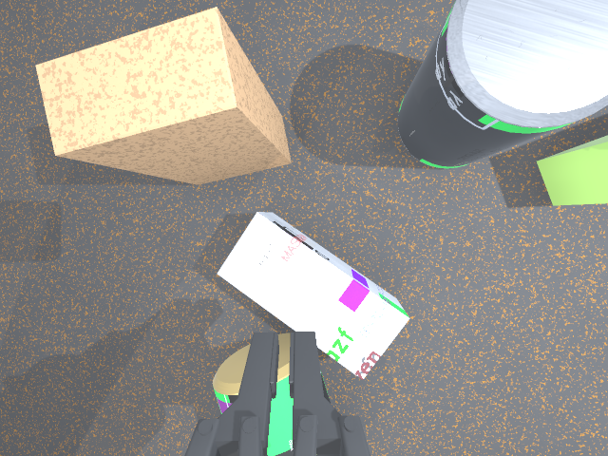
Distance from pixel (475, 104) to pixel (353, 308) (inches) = 5.2
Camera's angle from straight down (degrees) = 8
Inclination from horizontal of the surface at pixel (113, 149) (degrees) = 90
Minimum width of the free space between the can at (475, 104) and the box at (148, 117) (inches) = 3.4
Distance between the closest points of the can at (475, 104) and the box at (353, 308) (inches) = 3.8
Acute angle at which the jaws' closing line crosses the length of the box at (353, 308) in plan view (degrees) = 35
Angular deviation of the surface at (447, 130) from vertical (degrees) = 0
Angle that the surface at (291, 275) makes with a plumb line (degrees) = 90
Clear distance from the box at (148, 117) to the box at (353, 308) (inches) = 1.4
